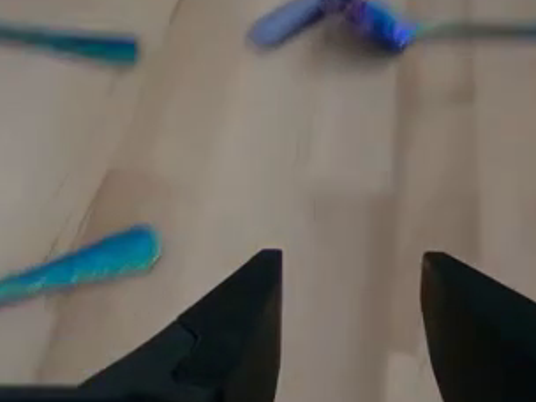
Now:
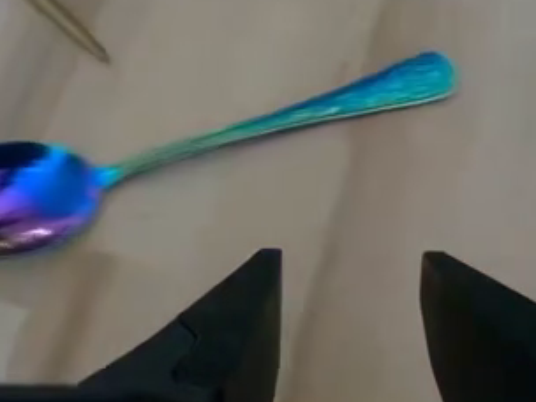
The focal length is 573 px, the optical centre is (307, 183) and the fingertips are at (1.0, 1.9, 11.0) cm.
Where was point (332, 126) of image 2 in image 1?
[36, 299]
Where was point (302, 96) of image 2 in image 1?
[8, 270]
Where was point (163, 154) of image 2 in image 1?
out of view
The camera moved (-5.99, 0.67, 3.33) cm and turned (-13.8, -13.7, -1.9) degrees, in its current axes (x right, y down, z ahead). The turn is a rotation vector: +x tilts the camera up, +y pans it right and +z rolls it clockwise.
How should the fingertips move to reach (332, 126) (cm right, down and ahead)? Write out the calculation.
Same point in image 1: (36, 299)
Lens distortion: small
Corrected for the turn = (36, 299) rotated by (13.8, 13.7, 1.9) degrees = (192, 149)
Parallax in x = 192 − 332 = -140 px
Pixels from centre = 192 − 307 = -115 px
Depth = (focal length × move right − pixels from centre × move ahead) / parallax = (573 × (-5.99) − (-115) × 3.33) / (-140) = (-3432.27 − (-382.95)) / (-140) = -3049.32 / (-140) = 21.8 cm
Right of the camera = (x − centre x) × depth / focal length = (332 − 307) × 21.8 / 573 = 1.0 cm
Down from the camera = (y − centre y) × depth / focal length = (126 − 183) × 21.8 / 573 = -2.2 cm
From the fingertips = (right, down, depth) − fingertips = (1.0, -2.2, 21.8) − (1.0, 1.9, 11.0) = (0.0, -4.1, 10.8) cm
If I closed now, would that point be between the fingertips? no
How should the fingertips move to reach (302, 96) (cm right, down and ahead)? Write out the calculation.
Same point in image 1: (8, 270)
Lens distortion: small
Corrected for the turn = (8, 270) rotated by (13.8, 13.7, 1.9) degrees = (167, 122)
Parallax in x = 167 − 302 = -135 px
Pixels from centre = 167 − 307 = -140 px
Depth = (focal length × move right − pixels from centre × move ahead) / parallax = (573 × (-5.99) − (-140) × 3.33) / (-135) = (-3432.27 − (-466.2)) / (-135) = -2966.07 / (-135) = 22.0 cm
Right of the camera = (x − centre x) × depth / focal length = (302 − 307) × 22.0 / 573 = -0.2 cm
Down from the camera = (y − centre y) × depth / focal length = (96 − 183) × 22.0 / 573 = -3.3 cm
From the fingertips = (right, down, depth) − fingertips = (-0.2, -3.3, 22.0) − (1.0, 1.9, 11.0) = (-1.2, -5.2, 11.0) cm
If I closed now, would that point be between the fingertips? no
